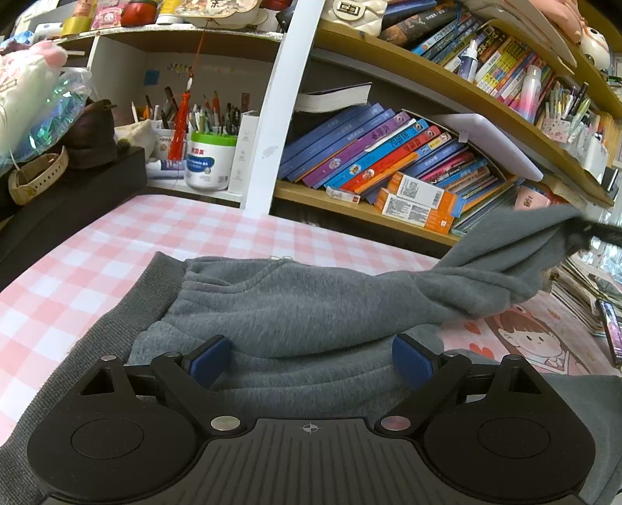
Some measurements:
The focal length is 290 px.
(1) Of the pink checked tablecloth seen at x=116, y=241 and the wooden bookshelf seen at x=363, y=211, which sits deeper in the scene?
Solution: the wooden bookshelf
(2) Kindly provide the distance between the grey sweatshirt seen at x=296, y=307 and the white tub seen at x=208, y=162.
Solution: 39.8 cm
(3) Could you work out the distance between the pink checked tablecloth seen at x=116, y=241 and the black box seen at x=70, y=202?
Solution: 8.5 cm
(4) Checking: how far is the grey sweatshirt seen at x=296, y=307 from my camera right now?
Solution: 15.5 cm
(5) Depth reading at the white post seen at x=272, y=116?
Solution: 37.5 cm
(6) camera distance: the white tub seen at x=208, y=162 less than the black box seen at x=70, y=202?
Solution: no
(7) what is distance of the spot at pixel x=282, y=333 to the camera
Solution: 14.4 cm
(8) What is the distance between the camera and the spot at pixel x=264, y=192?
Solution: 42.9 cm
